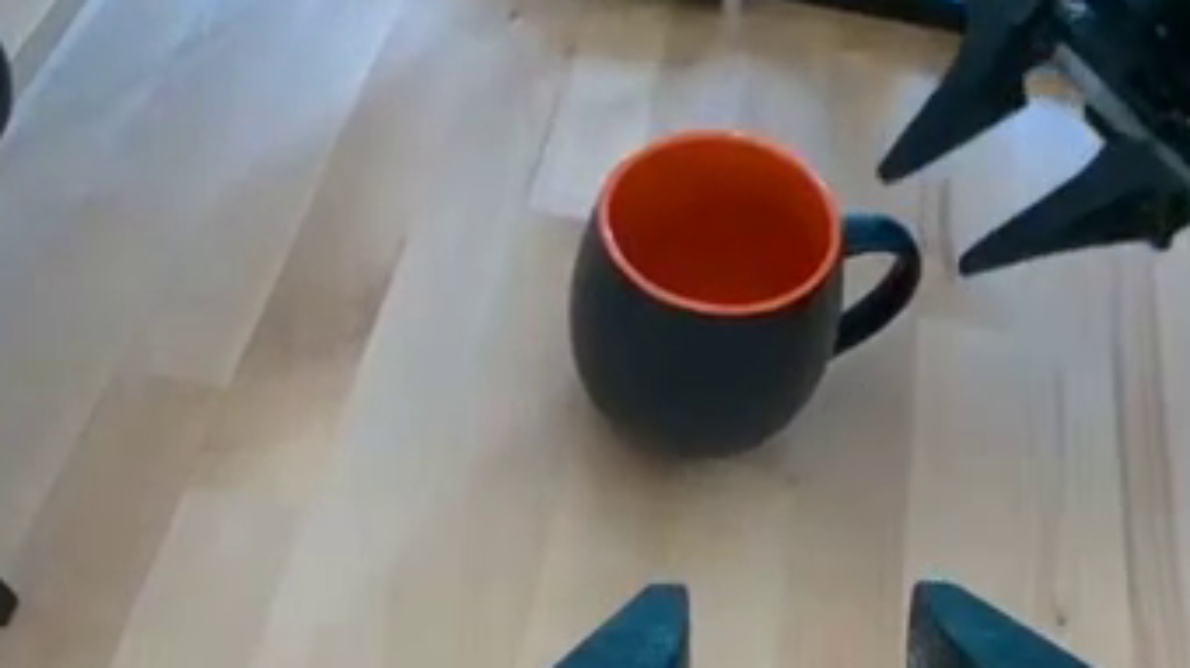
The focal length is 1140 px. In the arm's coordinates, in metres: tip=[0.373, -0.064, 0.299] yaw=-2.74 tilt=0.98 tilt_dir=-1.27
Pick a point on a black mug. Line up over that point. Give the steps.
Black mug: pixel (715, 327)
Where the gripper would land: below the image
Gap right in the image ≈ 0.025 m
Gap up in the image ≈ 0.196 m
Image right, in the arm's axes = (cos(yaw), sin(yaw)) = (cos(-2.74), sin(-2.74)) = (-0.920, -0.391)
Image up, in the arm's axes = (-sin(yaw), cos(yaw)) = (0.391, -0.920)
Move = gap right × image right + gap up × image up = 0.025 × (-0.920, -0.391) + 0.196 × (0.391, -0.920) = (0.054, -0.190) m
New position = tip + move = (0.373, -0.064) + (0.054, -0.190) = (0.427, -0.254) m
Distance to move = √(0.054² + (-0.190)²) = 0.198 m
Lined up to begin with (within 0.02 m)? 0.198 ≥ 0.02, so no
